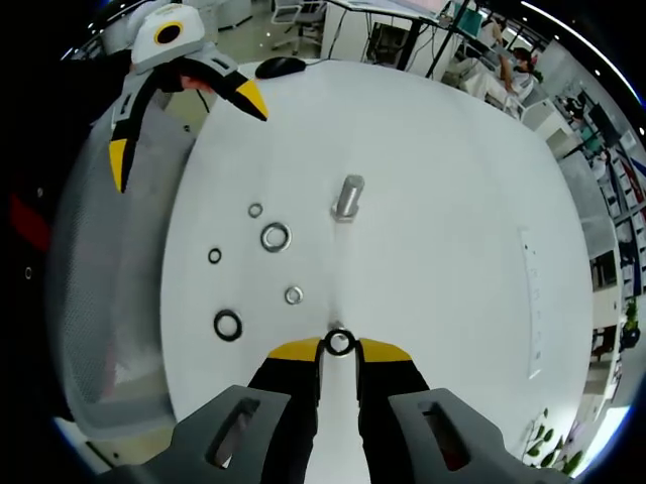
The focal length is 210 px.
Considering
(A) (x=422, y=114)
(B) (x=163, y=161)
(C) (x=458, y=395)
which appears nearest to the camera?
(C) (x=458, y=395)

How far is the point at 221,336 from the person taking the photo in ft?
0.65

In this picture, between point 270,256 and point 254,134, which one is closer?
point 270,256

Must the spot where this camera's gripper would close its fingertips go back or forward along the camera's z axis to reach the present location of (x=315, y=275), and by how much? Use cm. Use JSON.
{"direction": "forward", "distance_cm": 10.4}

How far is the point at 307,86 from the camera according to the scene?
33.0cm

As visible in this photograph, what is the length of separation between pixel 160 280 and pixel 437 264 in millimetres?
356

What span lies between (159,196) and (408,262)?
34.5 cm

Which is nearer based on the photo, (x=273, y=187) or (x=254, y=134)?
(x=273, y=187)

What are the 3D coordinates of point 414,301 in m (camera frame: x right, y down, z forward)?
(0.098, 0.065, 0.232)

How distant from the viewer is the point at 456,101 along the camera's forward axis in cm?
38.9

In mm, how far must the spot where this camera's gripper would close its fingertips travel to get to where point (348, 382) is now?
114

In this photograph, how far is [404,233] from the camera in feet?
0.84

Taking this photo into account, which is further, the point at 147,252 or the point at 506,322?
the point at 506,322

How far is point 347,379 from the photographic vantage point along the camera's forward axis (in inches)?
7.86

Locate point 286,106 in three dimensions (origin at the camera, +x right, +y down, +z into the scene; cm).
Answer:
(-7.7, -24.1, 30.5)

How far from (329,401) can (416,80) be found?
26.19 inches

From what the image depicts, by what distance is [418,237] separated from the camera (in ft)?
0.84

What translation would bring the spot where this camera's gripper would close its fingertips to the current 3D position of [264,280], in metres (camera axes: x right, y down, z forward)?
(-0.075, -0.025, 0.097)

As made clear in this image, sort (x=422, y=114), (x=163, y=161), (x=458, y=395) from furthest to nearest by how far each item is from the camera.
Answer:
1. (x=422, y=114)
2. (x=163, y=161)
3. (x=458, y=395)

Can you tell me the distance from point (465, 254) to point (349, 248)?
16.9 centimetres

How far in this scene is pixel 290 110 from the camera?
11.91 inches

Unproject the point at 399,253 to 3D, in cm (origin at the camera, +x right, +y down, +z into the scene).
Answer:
(8.2, 0.8, 24.8)

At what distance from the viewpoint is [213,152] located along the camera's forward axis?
0.869 ft

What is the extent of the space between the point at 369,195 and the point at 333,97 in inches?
8.65

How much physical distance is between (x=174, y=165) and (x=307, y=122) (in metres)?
0.22

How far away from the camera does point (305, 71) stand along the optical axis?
1.150 feet

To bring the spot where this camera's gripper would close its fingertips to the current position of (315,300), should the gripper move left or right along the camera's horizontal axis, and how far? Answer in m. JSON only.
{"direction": "left", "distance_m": 0.020}
